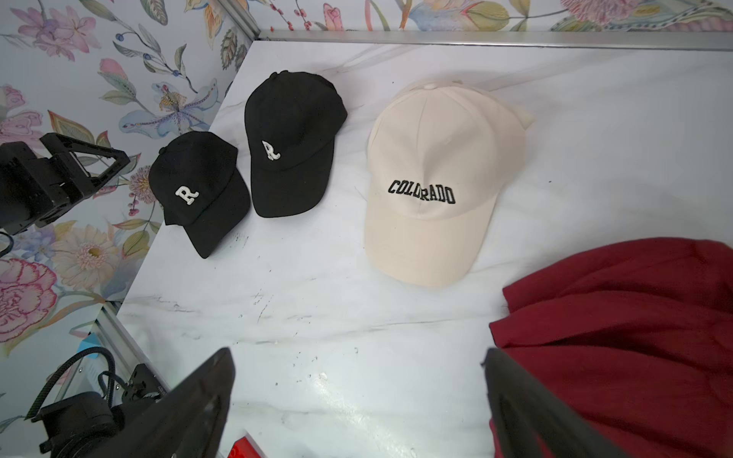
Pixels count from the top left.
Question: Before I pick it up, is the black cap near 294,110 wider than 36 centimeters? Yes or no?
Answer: No

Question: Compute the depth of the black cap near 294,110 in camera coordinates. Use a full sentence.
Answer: Measured from the camera, the black cap near 294,110 is 393 millimeters away.

